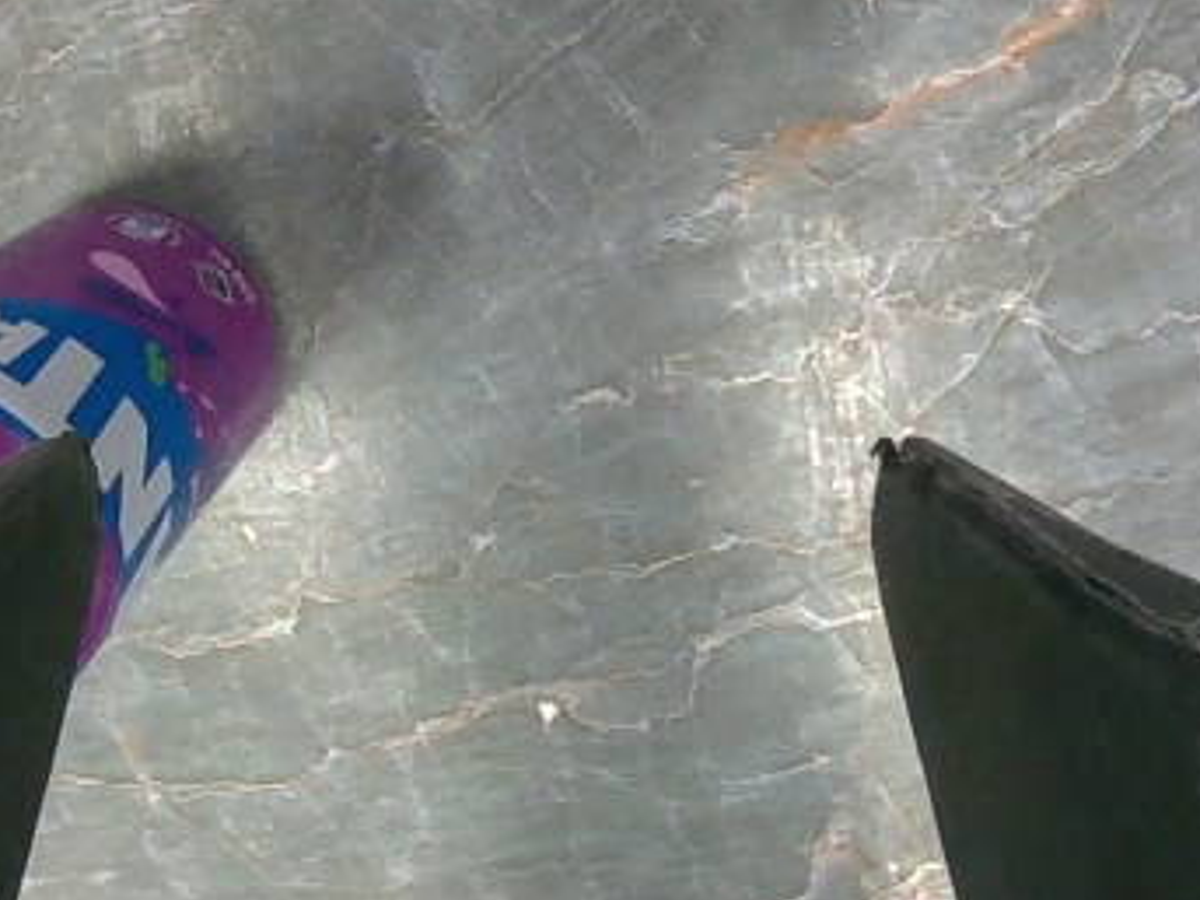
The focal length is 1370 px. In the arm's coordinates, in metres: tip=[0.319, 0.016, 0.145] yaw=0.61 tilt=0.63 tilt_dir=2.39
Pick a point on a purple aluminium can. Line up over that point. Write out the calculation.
Purple aluminium can: pixel (113, 327)
Where the gripper would land: (583, 232)
Gap right in the picture ≈ -0.073 m
Gap up in the picture ≈ -0.005 m
Picture right, in the arm's axes = (cos(yaw), sin(yaw)) = (cos(0.61), sin(0.61)) = (0.820, 0.573)
Picture up, in the arm's axes = (-sin(yaw), cos(yaw)) = (-0.573, 0.820)
Move = gap right * picture right + gap up * picture up = -0.073 * (0.820, 0.573) + (-0.005) * (-0.573, 0.820) = (-0.057, -0.046) m
Target = tip + move = (0.319, 0.016) + (-0.057, -0.046) = (0.262, -0.030) m
Length of the move = sqrt((-0.057)^2 + (-0.046)^2) = 0.073 m
Lined up before the move (within 0.02 m)? 0.073 >= 0.02, so no
